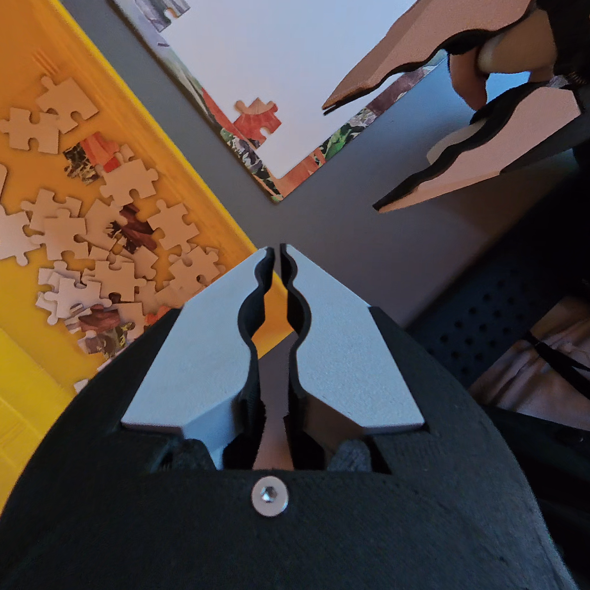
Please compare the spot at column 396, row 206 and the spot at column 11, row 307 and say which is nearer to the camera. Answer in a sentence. Between the spot at column 396, row 206 and the spot at column 11, row 307, the lens is nearest to the spot at column 396, row 206.
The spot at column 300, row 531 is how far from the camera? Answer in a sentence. In camera coordinates, the spot at column 300, row 531 has a depth of 49 mm.
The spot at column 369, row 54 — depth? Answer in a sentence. The spot at column 369, row 54 appears at a camera distance of 148 mm.
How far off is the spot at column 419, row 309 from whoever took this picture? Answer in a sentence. The spot at column 419, row 309 is at a depth of 348 mm.
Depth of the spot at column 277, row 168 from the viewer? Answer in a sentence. Judging by eye, the spot at column 277, row 168 is 288 mm from the camera.
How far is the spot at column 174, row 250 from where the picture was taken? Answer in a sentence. The depth of the spot at column 174, row 250 is 275 mm.
